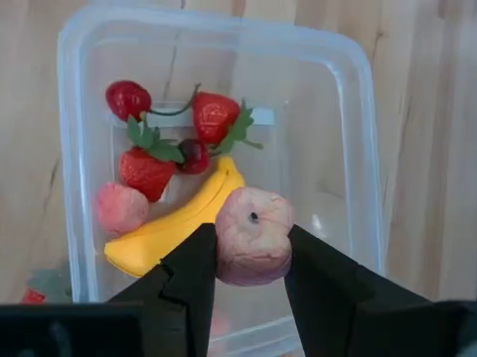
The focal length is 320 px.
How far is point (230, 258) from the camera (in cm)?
8.8
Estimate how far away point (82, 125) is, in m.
0.14
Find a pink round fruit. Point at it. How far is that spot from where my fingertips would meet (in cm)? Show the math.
Where the fingertips would meet: pixel (248, 236), depth ≈ 11.0 cm
Pink round fruit: pixel (252, 236), depth ≈ 8.9 cm
Ahead = object depth − fingertip depth = 8.9 − 11.0 = -2.1 cm
Right of the fingertips ≈ -0.1 cm
Down from the fingertips ≈ -0.4 cm
Distance = √(ahead² + right² + down²) = √((-2.1)² + (-0.1)² + (-0.4)²) = 2.1 cm
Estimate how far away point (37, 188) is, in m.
0.14
